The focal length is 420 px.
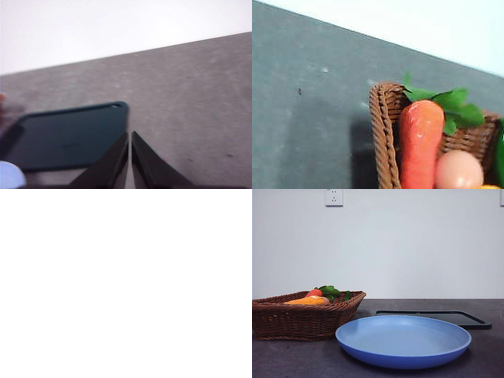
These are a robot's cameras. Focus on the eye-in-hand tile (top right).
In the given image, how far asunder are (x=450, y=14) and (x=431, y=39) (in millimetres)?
52

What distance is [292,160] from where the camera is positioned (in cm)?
36.1

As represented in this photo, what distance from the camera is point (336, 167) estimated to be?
376 mm

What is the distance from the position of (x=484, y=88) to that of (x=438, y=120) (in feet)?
1.216

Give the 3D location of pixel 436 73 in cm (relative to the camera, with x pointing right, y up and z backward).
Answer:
(9.6, 3.5, -71.2)

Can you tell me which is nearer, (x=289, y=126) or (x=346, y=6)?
(x=289, y=126)

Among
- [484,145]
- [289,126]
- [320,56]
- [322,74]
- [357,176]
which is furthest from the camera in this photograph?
[320,56]

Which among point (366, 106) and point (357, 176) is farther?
point (366, 106)

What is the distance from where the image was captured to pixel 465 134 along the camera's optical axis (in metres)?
0.436

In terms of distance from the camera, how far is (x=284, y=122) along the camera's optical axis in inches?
16.18

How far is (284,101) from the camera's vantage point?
17.56 inches

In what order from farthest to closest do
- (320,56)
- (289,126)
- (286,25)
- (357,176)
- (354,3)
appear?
(354,3), (286,25), (320,56), (289,126), (357,176)

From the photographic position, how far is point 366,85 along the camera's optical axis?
0.565 m

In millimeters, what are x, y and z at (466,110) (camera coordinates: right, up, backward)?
(86, -16, -419)

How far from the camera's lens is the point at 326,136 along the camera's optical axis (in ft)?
1.362

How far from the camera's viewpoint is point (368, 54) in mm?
674

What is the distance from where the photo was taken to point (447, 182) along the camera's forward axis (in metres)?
0.340

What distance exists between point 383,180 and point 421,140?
92 mm

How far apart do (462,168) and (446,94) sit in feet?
0.280

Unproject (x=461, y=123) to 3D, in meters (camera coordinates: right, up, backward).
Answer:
(0.083, -0.029, -0.426)

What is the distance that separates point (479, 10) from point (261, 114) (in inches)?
18.99

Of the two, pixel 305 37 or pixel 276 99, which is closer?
pixel 276 99

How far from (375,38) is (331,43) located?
12.4 centimetres
